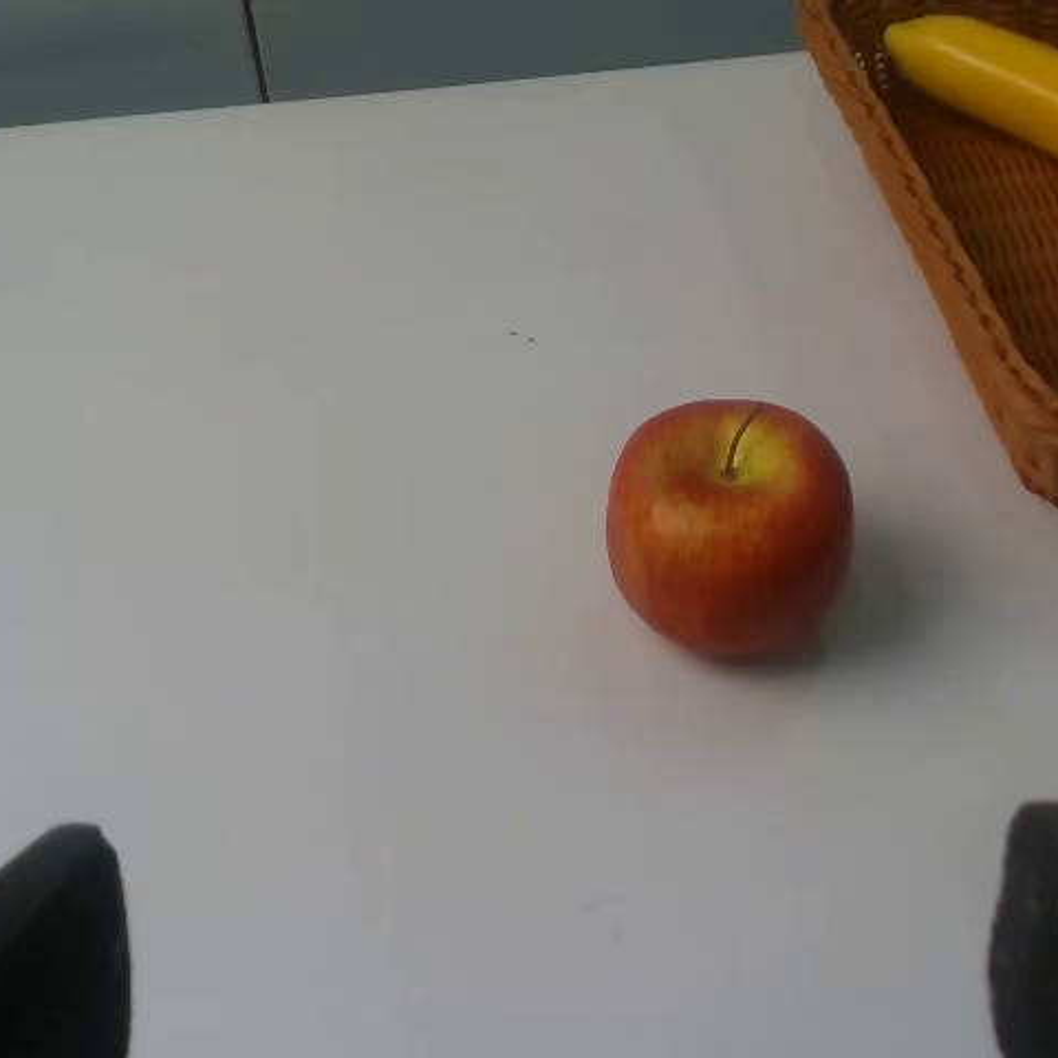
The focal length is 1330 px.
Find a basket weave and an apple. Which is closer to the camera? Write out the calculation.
Basket weave: at (1034, 263), depth: about 54.3 cm
Apple: at (730, 512), depth: about 40.0 cm
Compare the depths: 40.0 < 54.3
Closer to the camera: apple
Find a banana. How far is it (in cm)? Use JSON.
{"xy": [1039, 93], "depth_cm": 56.0}
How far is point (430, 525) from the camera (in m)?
0.487
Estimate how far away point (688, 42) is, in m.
0.741
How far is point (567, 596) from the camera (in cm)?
46.5
